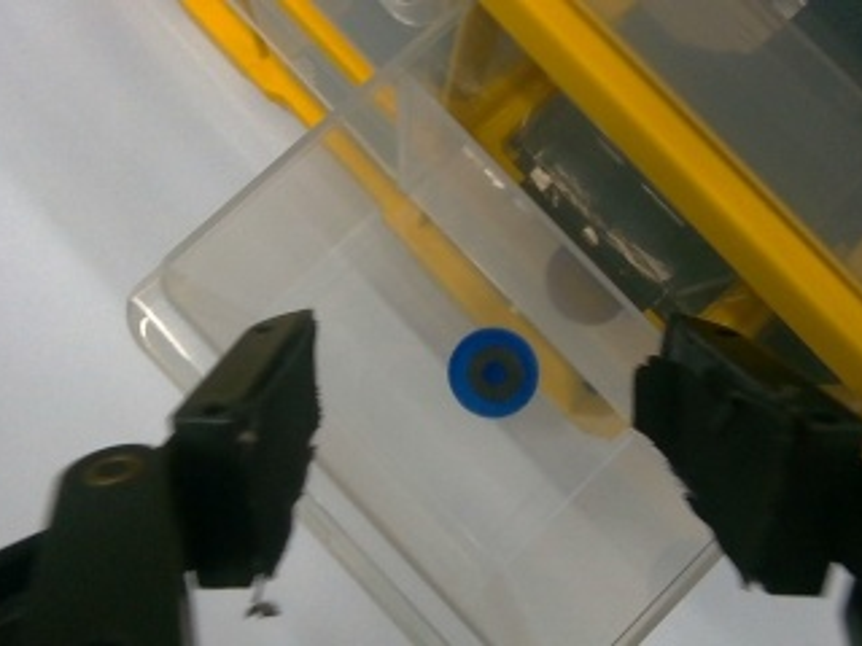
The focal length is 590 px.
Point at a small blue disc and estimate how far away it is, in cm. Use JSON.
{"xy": [494, 367], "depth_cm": 19.0}
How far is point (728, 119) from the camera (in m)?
0.10
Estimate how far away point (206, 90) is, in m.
0.33
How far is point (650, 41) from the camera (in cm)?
10.4
